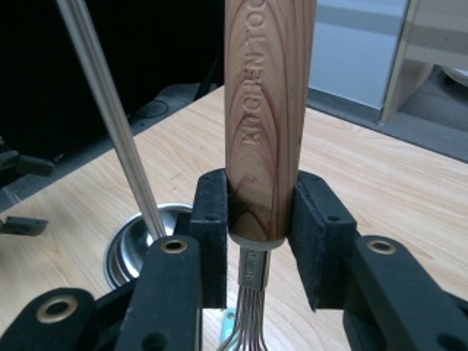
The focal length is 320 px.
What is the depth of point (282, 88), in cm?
8.4
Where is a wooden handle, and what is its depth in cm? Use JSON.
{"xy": [268, 31], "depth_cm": 7.9}
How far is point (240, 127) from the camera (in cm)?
8.9
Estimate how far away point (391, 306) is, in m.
0.053
